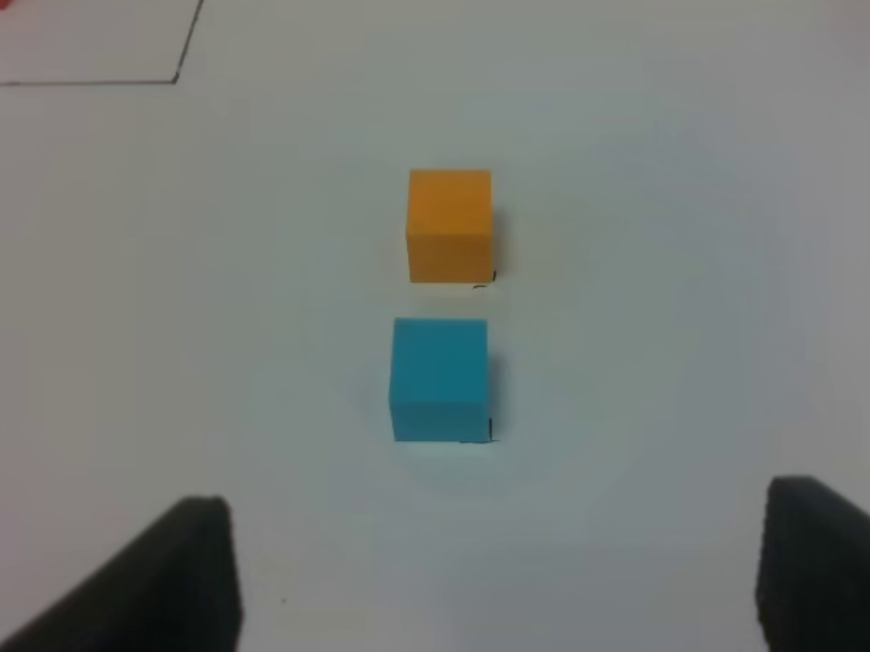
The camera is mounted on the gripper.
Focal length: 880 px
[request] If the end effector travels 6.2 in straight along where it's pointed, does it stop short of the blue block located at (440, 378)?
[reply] Yes.
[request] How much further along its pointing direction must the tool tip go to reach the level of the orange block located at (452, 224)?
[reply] 29.7 cm in the pointing direction.
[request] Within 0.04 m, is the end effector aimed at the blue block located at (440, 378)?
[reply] No.
